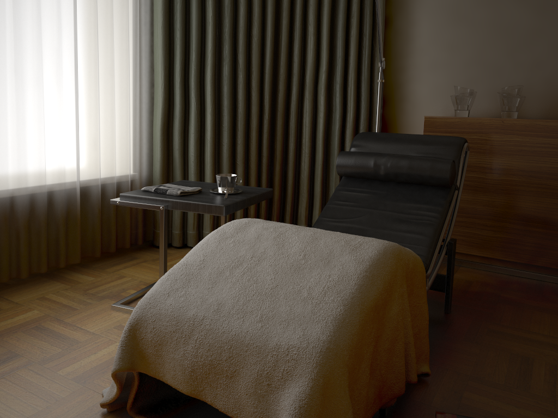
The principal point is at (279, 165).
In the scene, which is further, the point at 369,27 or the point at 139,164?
the point at 369,27

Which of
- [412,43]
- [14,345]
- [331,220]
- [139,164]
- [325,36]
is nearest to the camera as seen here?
[14,345]

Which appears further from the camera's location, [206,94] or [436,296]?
[206,94]

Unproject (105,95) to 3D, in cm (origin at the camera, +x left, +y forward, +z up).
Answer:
(98, 273, 40)

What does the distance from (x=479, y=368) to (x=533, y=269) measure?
1.24m

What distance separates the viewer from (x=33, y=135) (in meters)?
2.38

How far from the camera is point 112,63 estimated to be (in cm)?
271

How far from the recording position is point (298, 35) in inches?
124

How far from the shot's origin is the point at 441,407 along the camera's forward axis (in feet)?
4.89

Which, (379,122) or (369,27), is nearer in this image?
(379,122)

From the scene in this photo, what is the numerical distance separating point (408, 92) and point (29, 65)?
7.83 feet

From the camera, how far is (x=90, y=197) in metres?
2.70

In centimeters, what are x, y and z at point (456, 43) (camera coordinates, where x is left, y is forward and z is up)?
(-119, 323, 82)

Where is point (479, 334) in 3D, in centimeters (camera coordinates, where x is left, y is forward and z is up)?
(-83, 200, -70)

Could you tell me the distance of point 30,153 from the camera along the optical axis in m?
2.37

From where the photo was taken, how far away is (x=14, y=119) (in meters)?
2.29

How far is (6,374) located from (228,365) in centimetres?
92

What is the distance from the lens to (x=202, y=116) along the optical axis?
3.07m

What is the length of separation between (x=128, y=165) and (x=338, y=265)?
1.89 meters

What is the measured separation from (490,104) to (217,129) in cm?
179

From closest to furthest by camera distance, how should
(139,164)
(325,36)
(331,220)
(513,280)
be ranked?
(331,220)
(513,280)
(139,164)
(325,36)

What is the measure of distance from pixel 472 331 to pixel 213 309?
4.24ft

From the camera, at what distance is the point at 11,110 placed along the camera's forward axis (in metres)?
2.28
